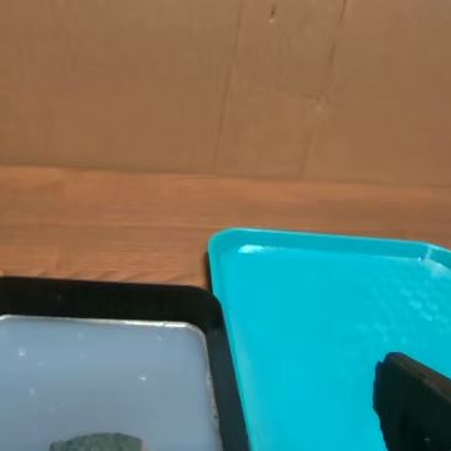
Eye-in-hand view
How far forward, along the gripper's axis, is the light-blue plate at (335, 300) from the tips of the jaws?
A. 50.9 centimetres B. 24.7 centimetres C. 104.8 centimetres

B.

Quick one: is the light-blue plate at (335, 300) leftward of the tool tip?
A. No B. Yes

A.

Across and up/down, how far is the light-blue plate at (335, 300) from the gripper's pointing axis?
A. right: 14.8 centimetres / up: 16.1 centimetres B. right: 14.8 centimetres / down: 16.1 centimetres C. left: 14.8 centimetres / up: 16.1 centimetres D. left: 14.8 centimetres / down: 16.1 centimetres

B.

